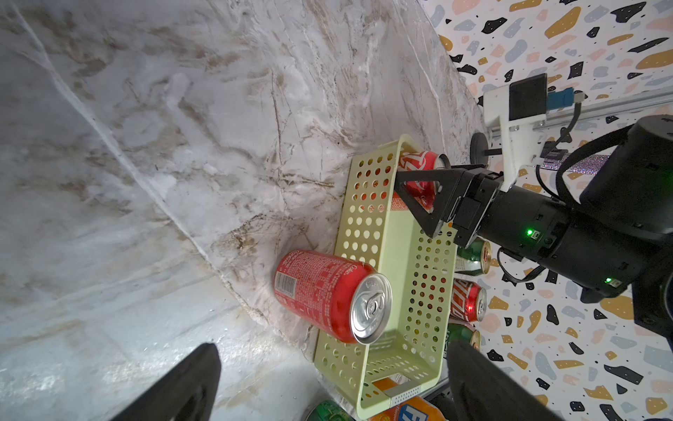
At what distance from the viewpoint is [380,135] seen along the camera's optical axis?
1.240 feet

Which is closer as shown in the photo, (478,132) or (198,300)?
(198,300)

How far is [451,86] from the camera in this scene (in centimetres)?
55.4

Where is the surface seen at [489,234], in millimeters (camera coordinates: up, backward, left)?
(-14, -223, -148)

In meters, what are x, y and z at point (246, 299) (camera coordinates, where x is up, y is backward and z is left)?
(-0.077, -0.240, 0.087)

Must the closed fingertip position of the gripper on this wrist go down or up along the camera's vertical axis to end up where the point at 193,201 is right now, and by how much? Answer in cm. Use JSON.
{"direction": "up", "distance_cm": 6.5}

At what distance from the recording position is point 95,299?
16.6 cm

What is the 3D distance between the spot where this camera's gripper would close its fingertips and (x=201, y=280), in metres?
0.165

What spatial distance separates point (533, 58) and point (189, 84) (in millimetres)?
727

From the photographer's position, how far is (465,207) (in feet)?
0.706

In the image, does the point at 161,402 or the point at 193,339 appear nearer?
the point at 161,402

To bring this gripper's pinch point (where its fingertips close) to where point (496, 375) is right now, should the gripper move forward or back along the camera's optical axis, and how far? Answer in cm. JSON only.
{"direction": "back", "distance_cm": 2.4}

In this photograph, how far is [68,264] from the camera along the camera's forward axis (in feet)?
0.514

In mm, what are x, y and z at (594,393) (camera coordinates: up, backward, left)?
(-408, -594, -661)

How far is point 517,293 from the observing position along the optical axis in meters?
0.738

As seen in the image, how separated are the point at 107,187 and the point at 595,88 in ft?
3.263

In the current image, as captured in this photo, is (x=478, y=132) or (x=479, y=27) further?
(x=478, y=132)

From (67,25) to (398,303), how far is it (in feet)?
1.554

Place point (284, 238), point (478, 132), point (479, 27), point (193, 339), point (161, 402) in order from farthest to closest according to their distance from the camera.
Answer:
point (478, 132), point (479, 27), point (284, 238), point (193, 339), point (161, 402)

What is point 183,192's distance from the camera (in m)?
0.200

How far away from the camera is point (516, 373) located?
0.710 meters

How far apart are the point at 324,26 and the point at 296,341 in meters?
0.362

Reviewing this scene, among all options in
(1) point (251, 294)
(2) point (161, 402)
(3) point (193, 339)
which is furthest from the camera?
(1) point (251, 294)

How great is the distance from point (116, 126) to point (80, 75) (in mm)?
32

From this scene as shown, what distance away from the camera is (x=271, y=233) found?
257 mm

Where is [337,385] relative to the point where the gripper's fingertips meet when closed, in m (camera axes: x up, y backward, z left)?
(-0.118, -0.162, -0.005)

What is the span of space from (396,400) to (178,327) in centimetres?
25.1
